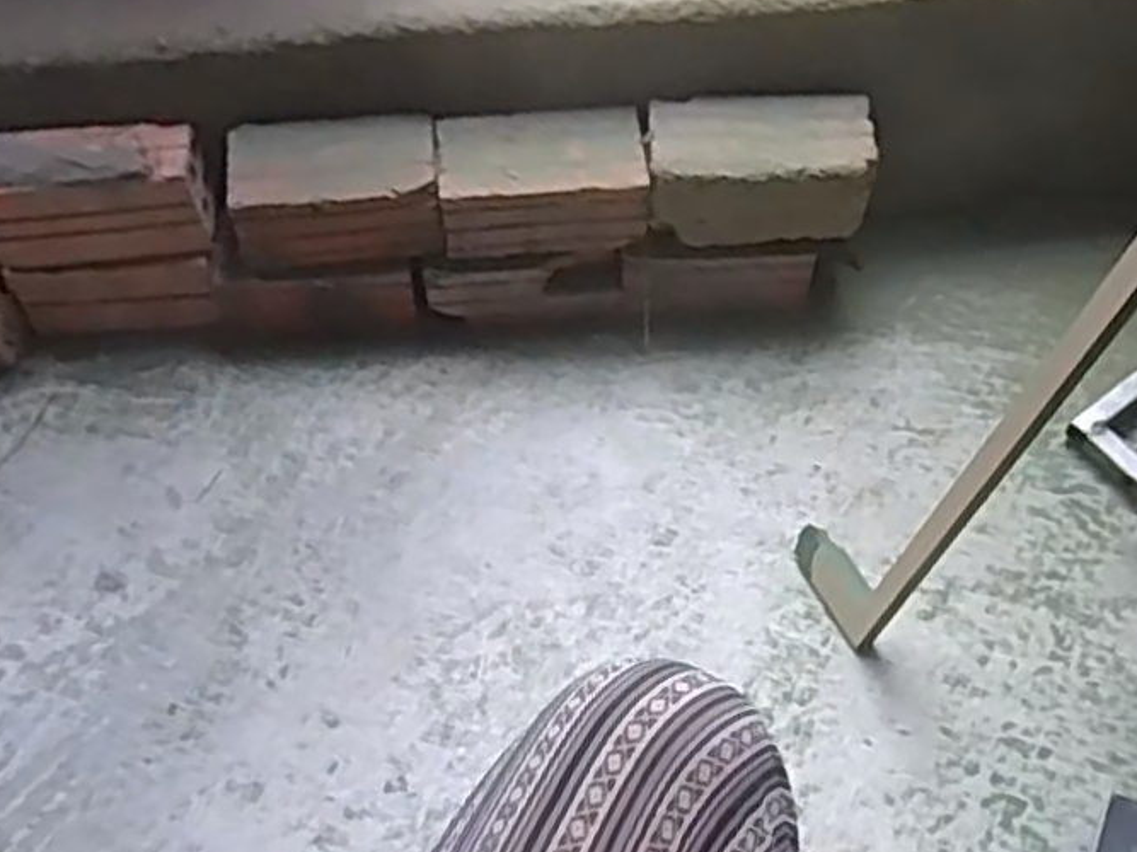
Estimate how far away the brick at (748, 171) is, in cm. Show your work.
Endpoints: (650, 174), (878, 164)
Real size ≈ 19.5 cm
Size in pixels = √((878 - 650)² + (174 - 164)²) = 228 px
Focal length ≈ 1150 px
Depth = focal length × real size / size in pixels = 1150 × 19.5 / 228 = 98.4 cm
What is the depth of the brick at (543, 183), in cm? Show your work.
Endpoints: (437, 183), (650, 183)
Real size ≈ 17.9 cm
Size in pixels = 650 - 437 = 213 px
Depth = focal length × real size / size in pixels = 1150 × 17.9 / 213 = 96.6 cm
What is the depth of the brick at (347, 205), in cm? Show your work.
Endpoints: (226, 195), (436, 195)
Real size ≈ 17.7 cm
Size in pixels = 436 - 226 = 210 px
Depth = focal length × real size / size in pixels = 1150 × 17.7 / 210 = 96.9 cm
